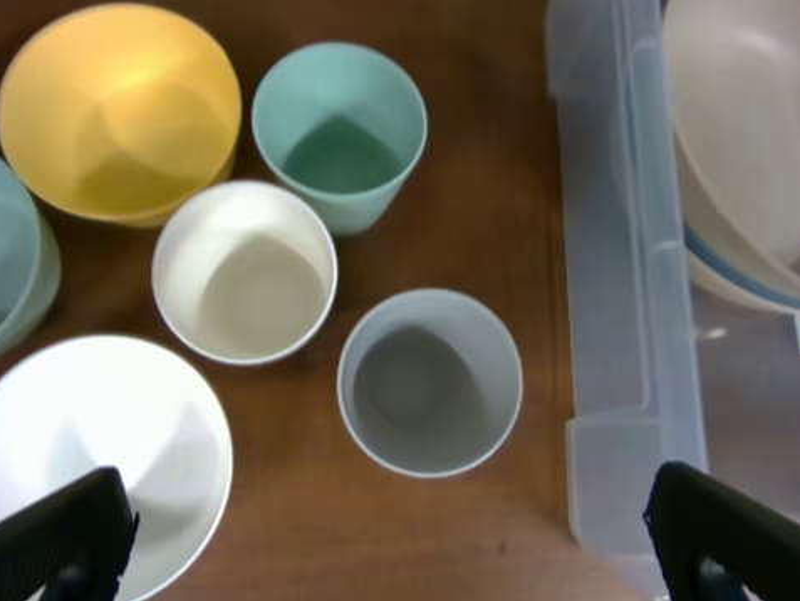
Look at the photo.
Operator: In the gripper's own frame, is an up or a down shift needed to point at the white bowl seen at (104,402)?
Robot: Down.
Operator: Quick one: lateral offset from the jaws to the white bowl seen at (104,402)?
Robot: Left by 0.150 m.
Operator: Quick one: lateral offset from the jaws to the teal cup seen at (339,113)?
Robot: Left by 0.030 m.
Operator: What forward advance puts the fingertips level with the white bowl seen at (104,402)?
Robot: About 0.158 m.
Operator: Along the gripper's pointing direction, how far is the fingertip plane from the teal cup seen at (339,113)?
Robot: About 0.240 m.
